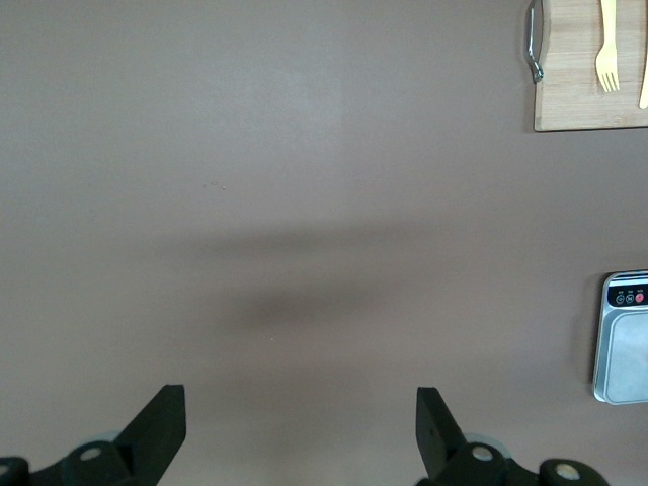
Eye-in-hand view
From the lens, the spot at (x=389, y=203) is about 51.5 cm away.
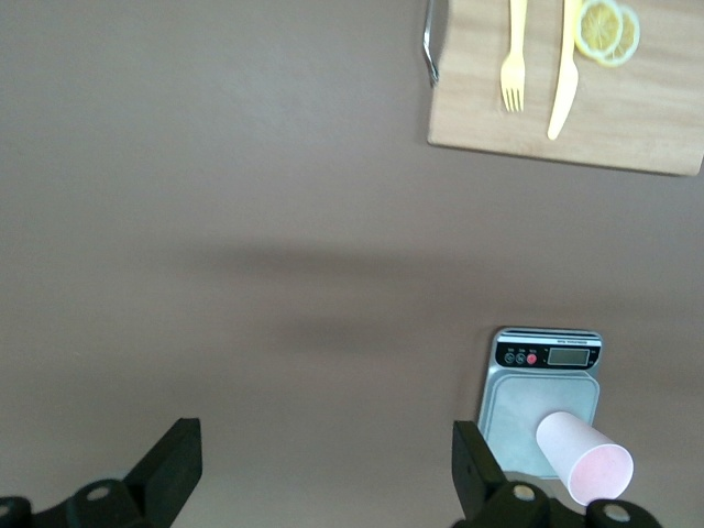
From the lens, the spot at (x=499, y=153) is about 47.3 cm away.
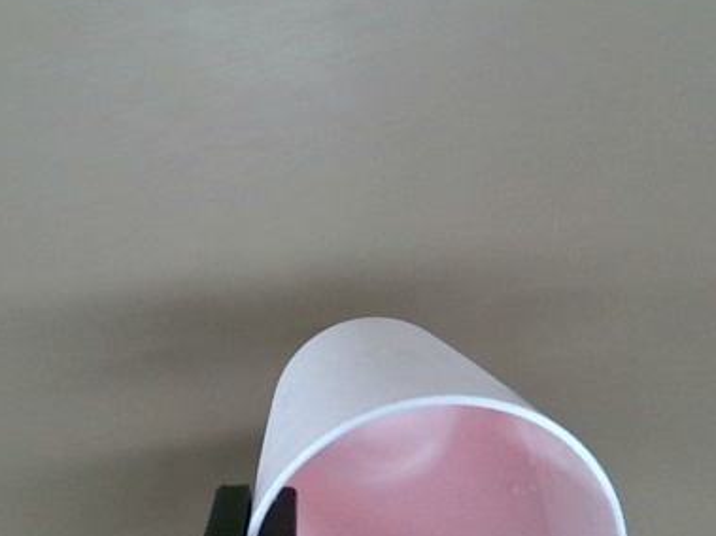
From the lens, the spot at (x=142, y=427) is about 26.3 cm away.
